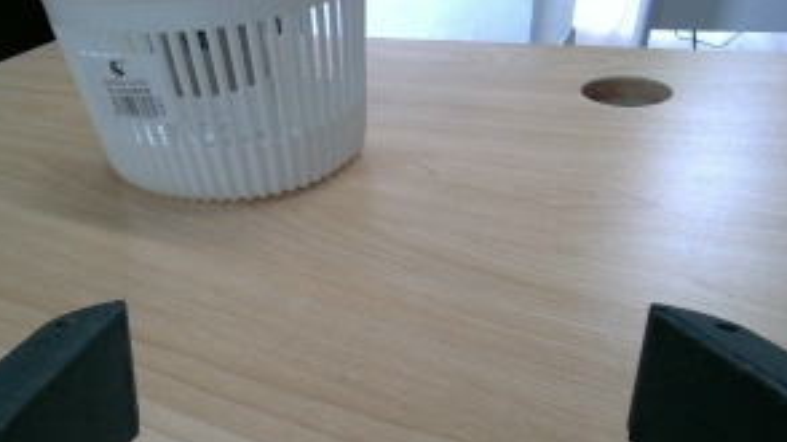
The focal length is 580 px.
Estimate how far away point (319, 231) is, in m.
0.260
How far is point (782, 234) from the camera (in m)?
0.224
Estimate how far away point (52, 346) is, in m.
0.079
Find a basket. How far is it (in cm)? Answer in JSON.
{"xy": [220, 60], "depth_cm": 23.9}
